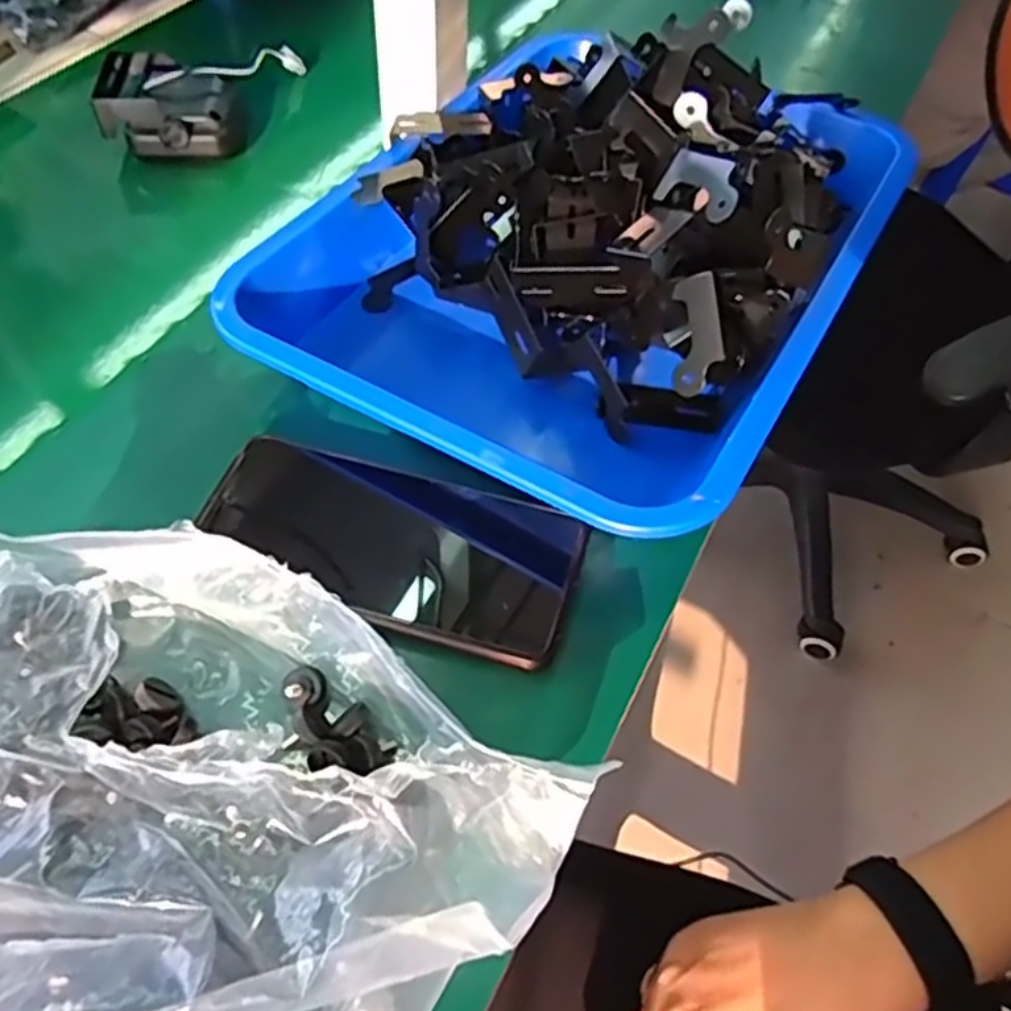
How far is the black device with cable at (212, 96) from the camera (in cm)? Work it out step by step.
Edge pixels: (95, 79), (307, 73)
Actual size ≈ 14.2 cm
Size in the image = √((307 − 95)² + (79 − 73)²) = 212 px
Focal length ≈ 830 px
Depth = focal length × actual size ÷ size in the image = 830 × 14.2 ÷ 212 = 55.6 cm
